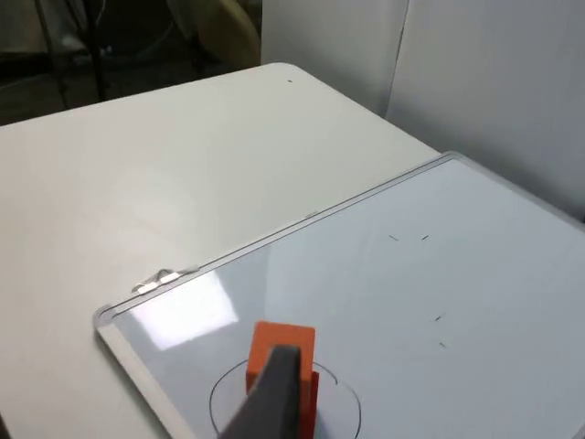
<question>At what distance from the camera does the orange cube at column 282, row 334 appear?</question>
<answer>43.8 cm</answer>
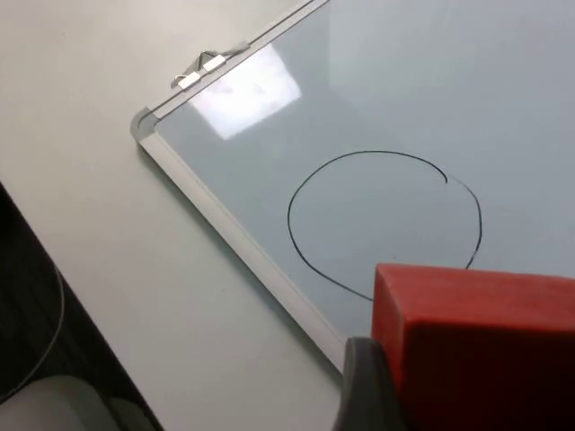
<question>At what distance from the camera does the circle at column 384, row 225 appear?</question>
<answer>38.7 cm</answer>
